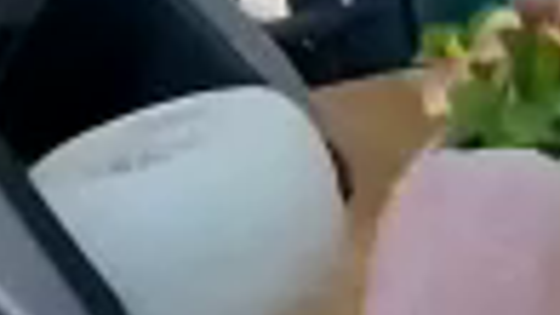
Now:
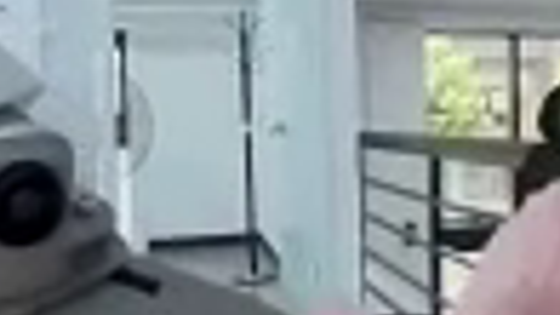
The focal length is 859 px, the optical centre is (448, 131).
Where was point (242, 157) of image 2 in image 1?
out of view
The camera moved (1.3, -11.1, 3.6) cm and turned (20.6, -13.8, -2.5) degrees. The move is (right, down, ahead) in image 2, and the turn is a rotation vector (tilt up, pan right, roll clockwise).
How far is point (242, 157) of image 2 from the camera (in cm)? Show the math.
Same point in image 1: out of view, so can't triangulate
Depth by eye ≈ 521.7 cm
